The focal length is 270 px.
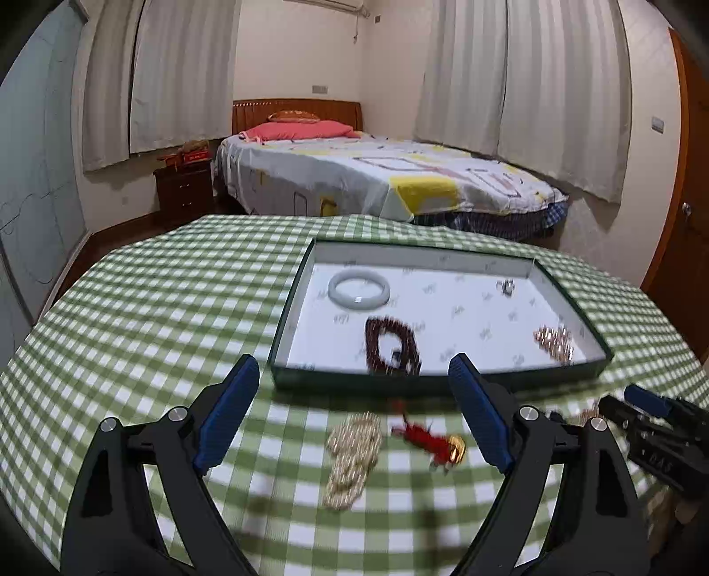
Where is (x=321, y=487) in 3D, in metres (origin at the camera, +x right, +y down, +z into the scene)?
(-0.021, 0.124, 0.135)

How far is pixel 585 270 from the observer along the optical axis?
456 millimetres

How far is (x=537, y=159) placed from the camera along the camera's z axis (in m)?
1.270

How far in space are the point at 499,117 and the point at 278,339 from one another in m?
1.982

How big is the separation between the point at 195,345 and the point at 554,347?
363 mm

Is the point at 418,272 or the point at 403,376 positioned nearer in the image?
the point at 403,376

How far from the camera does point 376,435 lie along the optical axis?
15.9 cm

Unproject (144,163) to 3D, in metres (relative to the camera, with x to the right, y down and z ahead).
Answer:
(-1.730, -1.006, 1.577)

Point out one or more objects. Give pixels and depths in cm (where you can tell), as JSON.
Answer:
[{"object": "pearl strand", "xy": [352, 457]}, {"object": "tray", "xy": [439, 383], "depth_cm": 18.0}]

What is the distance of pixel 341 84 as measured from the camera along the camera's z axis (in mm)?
2280

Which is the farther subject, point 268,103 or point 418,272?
point 268,103

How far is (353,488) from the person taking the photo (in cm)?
13.1

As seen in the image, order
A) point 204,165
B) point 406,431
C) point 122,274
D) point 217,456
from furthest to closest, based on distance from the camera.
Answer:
point 204,165, point 122,274, point 406,431, point 217,456

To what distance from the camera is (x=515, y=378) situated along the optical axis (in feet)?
0.591

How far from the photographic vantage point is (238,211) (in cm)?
193.7

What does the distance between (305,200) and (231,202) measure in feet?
5.176

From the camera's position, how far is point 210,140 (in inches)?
72.03

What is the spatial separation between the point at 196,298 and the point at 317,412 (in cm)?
20.1
